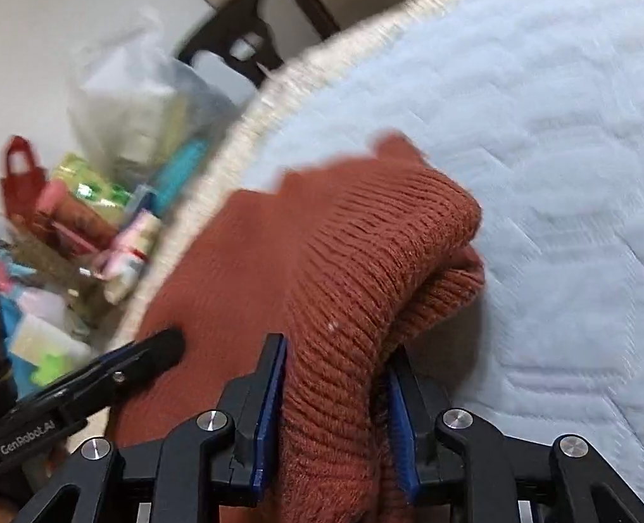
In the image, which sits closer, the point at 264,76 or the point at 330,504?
the point at 330,504

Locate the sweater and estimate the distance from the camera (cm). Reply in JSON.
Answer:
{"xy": [320, 254], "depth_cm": 11.5}

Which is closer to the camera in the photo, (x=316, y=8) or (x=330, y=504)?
(x=330, y=504)

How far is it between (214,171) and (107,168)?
0.484m

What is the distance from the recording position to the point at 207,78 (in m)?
0.802

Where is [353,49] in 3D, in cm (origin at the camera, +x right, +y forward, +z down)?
(3.5, 39.5, -24.0)

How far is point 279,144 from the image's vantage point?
1.187ft

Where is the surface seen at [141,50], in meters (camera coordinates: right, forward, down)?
(-0.387, 0.677, -0.445)

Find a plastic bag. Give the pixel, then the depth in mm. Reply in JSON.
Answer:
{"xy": [130, 109], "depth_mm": 687}

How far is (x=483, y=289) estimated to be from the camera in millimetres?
138

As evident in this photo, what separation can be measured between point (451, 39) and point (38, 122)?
0.896 m

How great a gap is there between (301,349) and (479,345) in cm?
6.6

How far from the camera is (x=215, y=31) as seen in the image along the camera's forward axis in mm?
704

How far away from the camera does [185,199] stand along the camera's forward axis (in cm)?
51.9

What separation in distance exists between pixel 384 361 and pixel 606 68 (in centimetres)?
18.6

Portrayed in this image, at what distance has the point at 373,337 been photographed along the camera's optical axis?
3.77 inches

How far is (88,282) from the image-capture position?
1.623 feet

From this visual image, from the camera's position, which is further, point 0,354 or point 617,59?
point 0,354

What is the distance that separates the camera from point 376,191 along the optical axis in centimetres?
13.2
